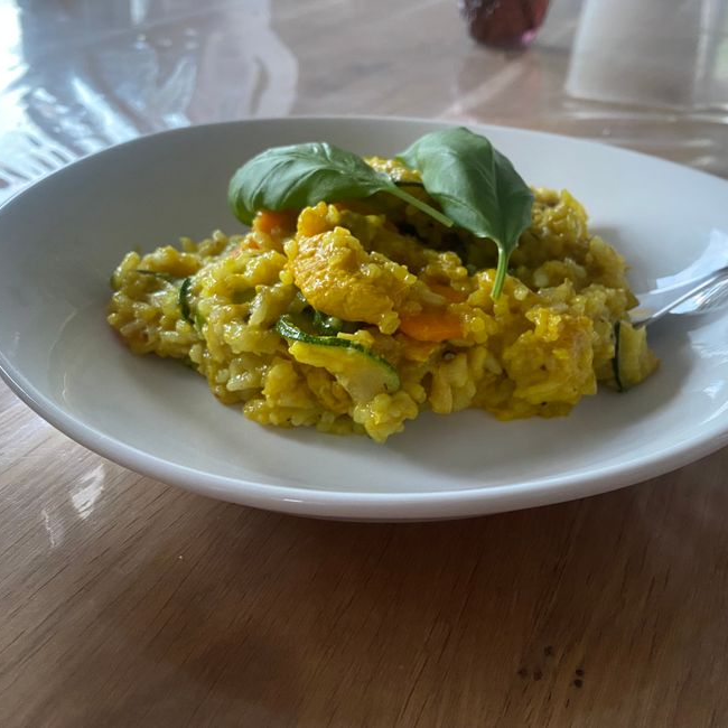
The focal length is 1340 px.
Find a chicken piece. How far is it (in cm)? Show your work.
Position in the image: (347, 278)
Edge pixels: (288, 243), (399, 307)
Apparent span = sqrt((399 - 288)**2 + (307 - 243)**2) = 128 px
Actual span ~ 3.4 cm
Depth = focal length * actual span / apparent span = 1340 * 3.4 / 128 = 35.6 cm
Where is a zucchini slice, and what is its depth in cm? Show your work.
Position in the image: (342, 361)
Edge pixels: (274, 326), (397, 390)
Apparent span = sqrt((397 - 274)**2 + (390 - 326)**2) = 139 px
Actual span ~ 3.6 cm
Depth = focal length * actual span / apparent span = 1340 * 3.6 / 139 = 34.7 cm
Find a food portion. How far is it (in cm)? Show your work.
Position in the image: (390, 290)
Edge pixels: (112, 286), (632, 295)
Apparent span = sqrt((632 - 112)**2 + (295 - 286)**2) = 520 px
Actual span ~ 14.6 cm
Depth = focal length * actual span / apparent span = 1340 * 14.6 / 520 = 37.6 cm
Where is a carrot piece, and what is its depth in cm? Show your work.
Position in the image: (431, 326)
Edge pixels: (399, 325), (463, 327)
Apparent span = sqrt((463 - 399)**2 + (327 - 325)**2) = 64 px
Actual span ~ 1.7 cm
Depth = focal length * actual span / apparent span = 1340 * 1.7 / 64 = 35.6 cm
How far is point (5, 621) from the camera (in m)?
0.31
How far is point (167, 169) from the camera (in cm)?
44.7
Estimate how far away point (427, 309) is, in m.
0.37
